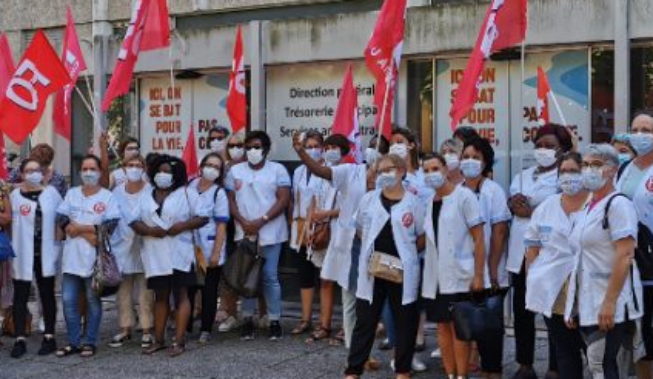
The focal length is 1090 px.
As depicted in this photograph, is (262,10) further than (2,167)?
Yes

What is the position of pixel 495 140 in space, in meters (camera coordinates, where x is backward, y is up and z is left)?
(-12.28, 0.55, -1.90)

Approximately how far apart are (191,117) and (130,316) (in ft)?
15.2

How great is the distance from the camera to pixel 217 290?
1078 centimetres

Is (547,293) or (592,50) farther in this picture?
(592,50)

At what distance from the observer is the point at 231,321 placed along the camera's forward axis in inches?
432

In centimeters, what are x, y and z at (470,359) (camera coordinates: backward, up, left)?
(-842, -131, -111)

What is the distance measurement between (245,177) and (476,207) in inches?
131

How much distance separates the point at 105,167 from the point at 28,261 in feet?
4.05

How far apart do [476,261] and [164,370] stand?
9.65ft

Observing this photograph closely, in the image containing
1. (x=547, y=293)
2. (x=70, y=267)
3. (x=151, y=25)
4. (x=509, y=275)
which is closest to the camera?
(x=547, y=293)

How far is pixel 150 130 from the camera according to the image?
15097 millimetres

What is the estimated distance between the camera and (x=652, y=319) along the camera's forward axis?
7034mm

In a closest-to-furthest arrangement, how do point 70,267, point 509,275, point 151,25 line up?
1. point 509,275
2. point 70,267
3. point 151,25

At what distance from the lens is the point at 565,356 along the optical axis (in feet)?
22.9

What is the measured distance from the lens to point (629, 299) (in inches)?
257

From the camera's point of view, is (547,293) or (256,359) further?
(256,359)

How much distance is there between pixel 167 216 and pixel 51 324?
1.53 meters

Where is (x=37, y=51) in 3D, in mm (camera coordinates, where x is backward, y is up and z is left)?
(-11016, 1405, 2944)

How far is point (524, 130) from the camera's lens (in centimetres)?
1207

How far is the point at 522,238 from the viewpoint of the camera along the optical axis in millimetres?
8274

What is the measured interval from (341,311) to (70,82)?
151 inches

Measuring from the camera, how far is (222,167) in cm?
1047
